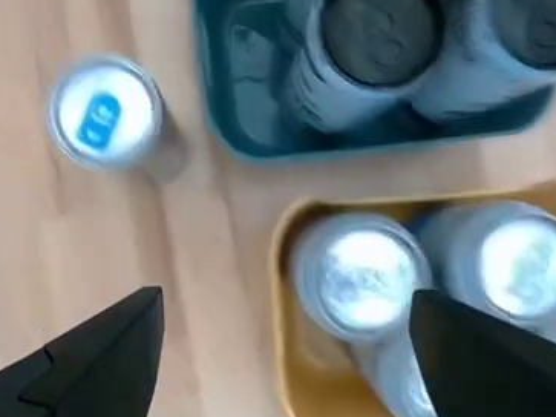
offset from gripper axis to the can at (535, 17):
Right 0.11 m, up 0.06 m
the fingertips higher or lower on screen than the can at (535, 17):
Lower
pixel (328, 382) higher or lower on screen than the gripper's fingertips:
Lower
